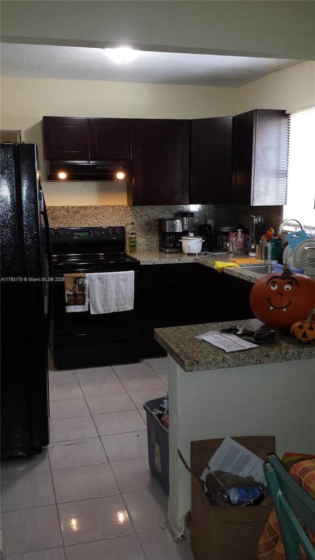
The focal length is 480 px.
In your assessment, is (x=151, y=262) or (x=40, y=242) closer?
(x=40, y=242)

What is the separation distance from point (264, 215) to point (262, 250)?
0.52m

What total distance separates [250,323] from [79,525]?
1219mm

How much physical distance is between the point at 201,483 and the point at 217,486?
0.06 meters

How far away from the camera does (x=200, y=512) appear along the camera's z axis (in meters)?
1.80

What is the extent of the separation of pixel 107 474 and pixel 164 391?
3.65ft

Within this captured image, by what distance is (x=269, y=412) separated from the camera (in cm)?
204

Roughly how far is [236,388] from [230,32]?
185cm

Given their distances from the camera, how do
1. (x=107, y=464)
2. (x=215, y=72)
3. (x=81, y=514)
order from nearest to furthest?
(x=81, y=514), (x=107, y=464), (x=215, y=72)

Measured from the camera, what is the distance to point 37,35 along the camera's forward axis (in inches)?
92.6

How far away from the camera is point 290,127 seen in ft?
13.6

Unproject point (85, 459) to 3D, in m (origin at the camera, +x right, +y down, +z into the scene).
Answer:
(-0.41, 1.03, 2.75)

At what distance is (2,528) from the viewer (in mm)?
2178

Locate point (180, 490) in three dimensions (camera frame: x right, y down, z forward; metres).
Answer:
(0.10, 0.88, 2.01)

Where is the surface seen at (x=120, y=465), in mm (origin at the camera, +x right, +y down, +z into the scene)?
(-205, 1036, 2688)

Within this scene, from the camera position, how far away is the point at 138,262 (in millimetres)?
4191

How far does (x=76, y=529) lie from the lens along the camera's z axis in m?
2.17

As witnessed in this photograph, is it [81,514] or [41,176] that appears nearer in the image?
[81,514]

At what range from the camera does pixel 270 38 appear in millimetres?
2600

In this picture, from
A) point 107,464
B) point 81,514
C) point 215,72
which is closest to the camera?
point 81,514

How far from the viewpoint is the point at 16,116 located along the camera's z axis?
4.39 m

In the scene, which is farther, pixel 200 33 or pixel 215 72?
pixel 215 72

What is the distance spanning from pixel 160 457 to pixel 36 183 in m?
1.58
